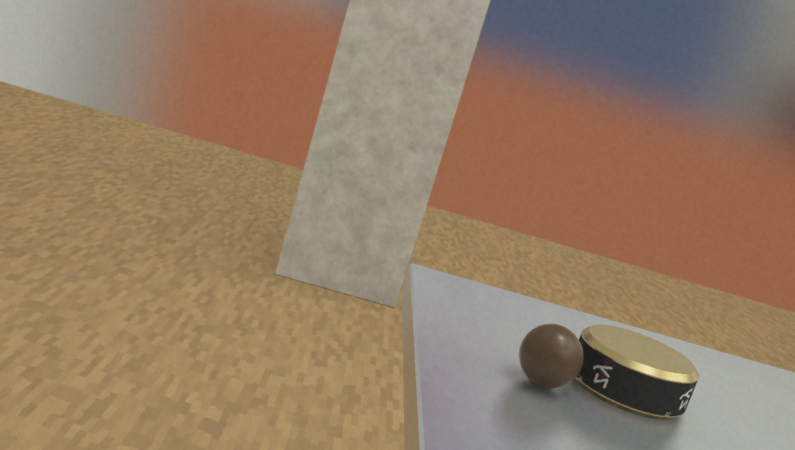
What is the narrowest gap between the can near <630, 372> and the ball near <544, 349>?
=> ~1.3cm
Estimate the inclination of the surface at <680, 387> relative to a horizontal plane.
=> ~90 degrees
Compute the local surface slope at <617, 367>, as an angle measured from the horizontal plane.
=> ~89 degrees
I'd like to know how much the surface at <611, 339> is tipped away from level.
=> ~0 degrees
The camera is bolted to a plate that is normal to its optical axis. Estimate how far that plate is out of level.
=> ~78 degrees
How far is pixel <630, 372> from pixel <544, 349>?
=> ~6.4cm
